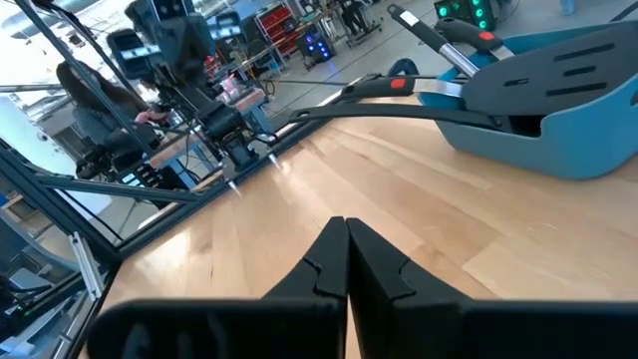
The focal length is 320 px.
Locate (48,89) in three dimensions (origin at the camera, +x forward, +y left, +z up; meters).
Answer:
(4.164, 3.497, 1.161)

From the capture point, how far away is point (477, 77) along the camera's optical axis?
14.24 inches

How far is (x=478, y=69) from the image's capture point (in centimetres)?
38.4

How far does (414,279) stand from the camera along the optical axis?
0.07 metres

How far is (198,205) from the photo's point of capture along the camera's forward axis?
71.6 cm

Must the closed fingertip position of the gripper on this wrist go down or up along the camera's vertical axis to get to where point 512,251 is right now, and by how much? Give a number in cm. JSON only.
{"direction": "down", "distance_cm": 3.8}

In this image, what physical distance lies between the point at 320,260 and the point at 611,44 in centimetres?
35.0

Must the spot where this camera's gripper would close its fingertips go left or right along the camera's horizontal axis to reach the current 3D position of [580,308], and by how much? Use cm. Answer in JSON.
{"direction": "right", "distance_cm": 1.9}

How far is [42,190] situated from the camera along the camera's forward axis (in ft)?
2.02

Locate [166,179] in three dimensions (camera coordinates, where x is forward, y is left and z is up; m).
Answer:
(1.963, 0.917, -0.001)

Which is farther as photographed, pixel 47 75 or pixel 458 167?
pixel 47 75

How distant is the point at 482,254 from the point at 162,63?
0.47 m

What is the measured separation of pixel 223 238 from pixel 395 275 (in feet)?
1.65

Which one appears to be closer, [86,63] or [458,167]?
[458,167]

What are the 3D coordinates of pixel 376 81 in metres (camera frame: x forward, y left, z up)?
(0.428, -0.077, 0.129)

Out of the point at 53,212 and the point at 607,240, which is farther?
the point at 53,212

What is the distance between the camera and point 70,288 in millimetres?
686

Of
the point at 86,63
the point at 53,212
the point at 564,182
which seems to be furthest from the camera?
the point at 86,63

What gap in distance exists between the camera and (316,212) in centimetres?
45.2

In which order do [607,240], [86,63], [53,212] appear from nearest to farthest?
[607,240]
[53,212]
[86,63]

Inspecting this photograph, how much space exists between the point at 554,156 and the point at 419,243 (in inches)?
5.32

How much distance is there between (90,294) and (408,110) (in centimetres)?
65.5

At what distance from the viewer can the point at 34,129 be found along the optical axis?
13.626 ft

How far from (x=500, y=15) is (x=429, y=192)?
3762 millimetres

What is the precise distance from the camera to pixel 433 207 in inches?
13.31

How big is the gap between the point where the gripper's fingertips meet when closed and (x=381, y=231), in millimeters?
252

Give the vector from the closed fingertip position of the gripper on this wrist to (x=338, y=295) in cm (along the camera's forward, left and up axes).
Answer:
(-5.0, 0.7, -0.3)
